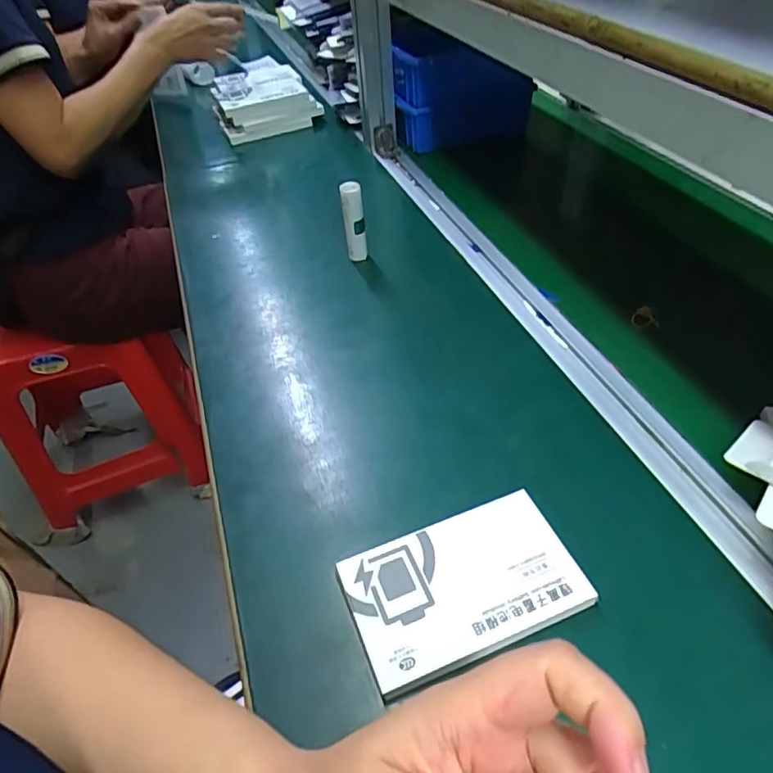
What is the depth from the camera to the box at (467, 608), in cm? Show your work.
Opposite edges: (358, 635), (560, 539)
Physical span across the line of sight ≈ 13.6 cm
Span in the image = √((560 - 358)² + (635 - 539)²) = 224 px
Focal length ≈ 550 px
Depth = focal length × physical span / span in the image = 550 × 13.6 / 224 = 33.4 cm
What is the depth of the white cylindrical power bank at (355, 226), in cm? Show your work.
Opposite edges: (348, 181), (360, 262)
Physical span across the line of sight ≈ 8.9 cm
Span in the image = √((360 - 348)² + (262 - 181)²) = 82 px
Depth = focal length × physical span / span in the image = 550 × 8.9 / 82 = 59.7 cm
